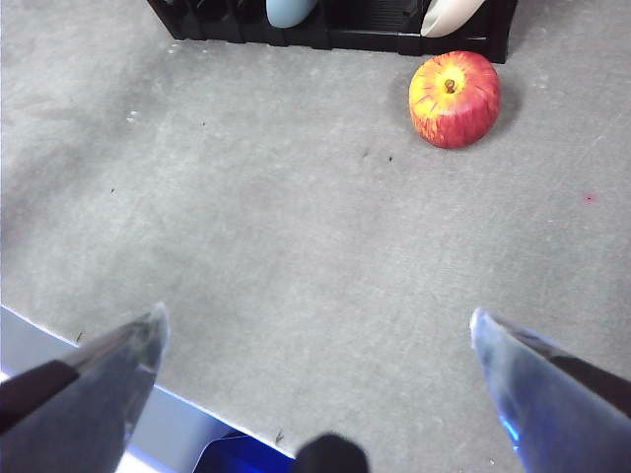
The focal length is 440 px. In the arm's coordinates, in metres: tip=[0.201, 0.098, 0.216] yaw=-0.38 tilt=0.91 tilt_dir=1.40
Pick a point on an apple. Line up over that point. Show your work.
Apple: at (455, 88)
Spot straight below the gripper: (394, 414)
Error right in the image ≈ 0.069 m
Error up in the image ≈ 0.220 m
Image right, in the arm's axes = (cos(yaw), sin(yaw)) = (cos(-0.38), sin(-0.38)) = (0.929, -0.371)
Image up, in the arm's axes = (-sin(yaw), cos(yaw)) = (0.371, 0.929)
Move = error right × image right + error up × image up = 0.069 × (0.929, -0.371) + 0.220 × (0.371, 0.929) = (0.146, 0.179) m
Goal = tip + move = (0.201, 0.098) + (0.146, 0.179) = (0.347, 0.277) m
Length of the move = √(0.146² + 0.179²) = 0.231 m
Lined up to begin with (within 0.02 m)? 0.231 ≥ 0.02, so no
